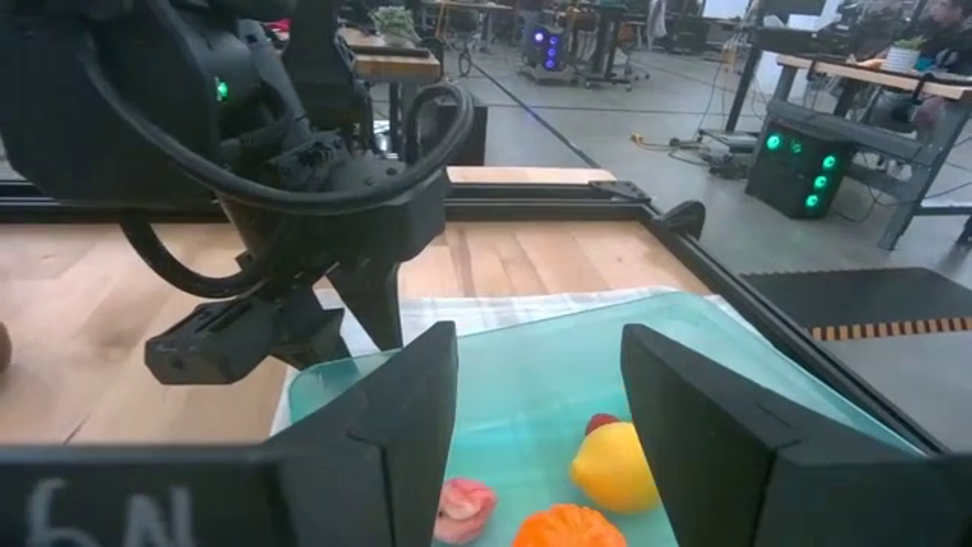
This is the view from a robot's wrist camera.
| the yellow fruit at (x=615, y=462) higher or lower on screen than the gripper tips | Lower. |
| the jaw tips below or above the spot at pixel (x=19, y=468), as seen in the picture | Above. |
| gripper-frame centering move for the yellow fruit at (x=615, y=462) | Right: 2.1 in; down: 4.7 in. |
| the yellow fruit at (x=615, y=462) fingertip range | 6.4 in. |
